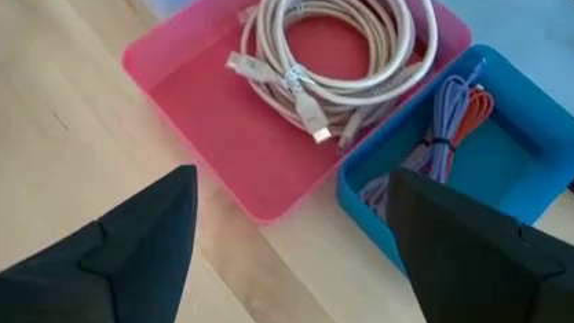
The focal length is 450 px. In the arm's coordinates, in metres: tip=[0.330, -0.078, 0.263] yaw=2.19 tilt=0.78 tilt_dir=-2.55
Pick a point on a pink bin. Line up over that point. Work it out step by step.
Pink bin: pixel (264, 158)
Going straight down, the gripper lands at: (259, 271)
Error right in the picture ≈ 0.005 m
Error up in the picture ≈ 0.097 m
Picture right, in the arm's axes = (cos(yaw), sin(yaw)) = (cos(2.19), sin(2.19)) = (-0.580, 0.814)
Picture up, in the arm's axes = (-sin(yaw), cos(yaw)) = (-0.814, -0.580)
Move = error right × picture right + error up × picture up = 0.005 × (-0.580, 0.814) + 0.097 × (-0.814, -0.580) = (-0.082, -0.052) m
Goal = tip + move = (0.330, -0.078) + (-0.082, -0.052) = (0.248, -0.130) m
Length of the move = √((-0.082)² + (-0.052)²) = 0.097 m
Already lined up (within 0.02 m)? 0.097 ≥ 0.02, so no
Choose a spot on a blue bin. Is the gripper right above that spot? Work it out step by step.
Blue bin: pixel (525, 153)
Going straight down, the gripper lands at: (259, 271)
Error right in the picture ≈ 0.248 m
Error up in the picture ≈ 0.105 m
Picture right, in the arm's axes = (cos(yaw), sin(yaw)) = (cos(2.19), sin(2.19)) = (-0.580, 0.814)
Picture up, in the arm's axes = (-sin(yaw), cos(yaw)) = (-0.814, -0.580)
Move = error right × picture right + error up × picture up = 0.248 × (-0.580, 0.814) + 0.105 × (-0.814, -0.580) = (-0.229, 0.141) m
Goal = tip + move = (0.330, -0.078) + (-0.229, 0.141) = (0.101, 0.063) m
Length of the move = √((-0.229)² + 0.141²) = 0.269 m
Lined up (within 0.02 m)? 0.269 ≥ 0.02, so no
